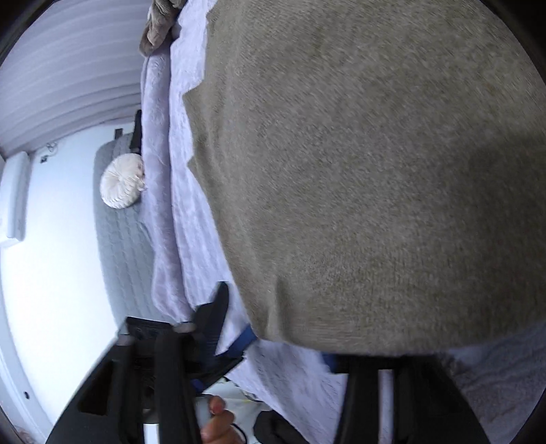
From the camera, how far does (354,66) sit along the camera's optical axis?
5.9 cm

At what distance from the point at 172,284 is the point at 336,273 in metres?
0.640

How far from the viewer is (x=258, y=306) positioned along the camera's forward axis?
168 mm

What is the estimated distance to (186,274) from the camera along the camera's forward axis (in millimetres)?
544

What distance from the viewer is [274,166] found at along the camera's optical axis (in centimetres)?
11.6

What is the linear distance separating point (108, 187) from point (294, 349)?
1.456 m

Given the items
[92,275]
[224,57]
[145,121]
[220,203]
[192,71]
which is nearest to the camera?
[224,57]

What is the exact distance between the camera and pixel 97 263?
107.8 centimetres

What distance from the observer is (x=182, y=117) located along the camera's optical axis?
0.288 m

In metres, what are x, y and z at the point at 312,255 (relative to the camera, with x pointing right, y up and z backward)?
(0.021, -0.017, -0.106)

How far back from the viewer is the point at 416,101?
48mm

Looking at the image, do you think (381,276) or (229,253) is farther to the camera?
(229,253)

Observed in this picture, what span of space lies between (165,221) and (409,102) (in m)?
0.573

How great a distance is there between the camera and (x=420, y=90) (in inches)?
1.77

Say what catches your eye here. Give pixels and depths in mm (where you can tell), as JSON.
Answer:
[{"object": "round white cushion", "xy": [123, 185], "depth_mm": 1066}, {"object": "sweater", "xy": [376, 171]}]

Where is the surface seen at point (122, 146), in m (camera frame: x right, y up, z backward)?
(-1.174, 0.613, -1.273)

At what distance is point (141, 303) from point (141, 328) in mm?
1087

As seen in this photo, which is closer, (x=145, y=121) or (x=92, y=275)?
(x=145, y=121)
